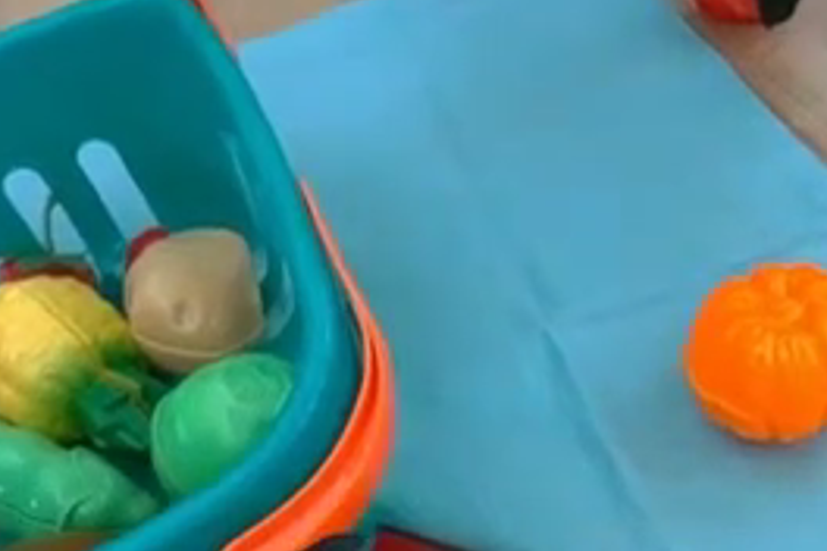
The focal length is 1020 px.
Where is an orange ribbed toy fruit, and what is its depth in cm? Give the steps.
Pixel: (787, 324)
Endpoints: (783, 264), (783, 439)
Apparent size = 439 - 264 = 175 px
Physical size ~ 4.9 cm
Depth = focal length * physical size / apparent size = 1020 * 4.9 / 175 = 28.6 cm
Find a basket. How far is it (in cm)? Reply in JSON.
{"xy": [64, 136], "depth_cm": 34.5}
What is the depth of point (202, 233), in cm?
33.6
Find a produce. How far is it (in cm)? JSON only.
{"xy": [57, 374], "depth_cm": 30.2}
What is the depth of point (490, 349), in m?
0.327
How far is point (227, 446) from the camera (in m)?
0.264
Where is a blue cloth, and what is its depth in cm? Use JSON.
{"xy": [543, 154], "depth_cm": 38.4}
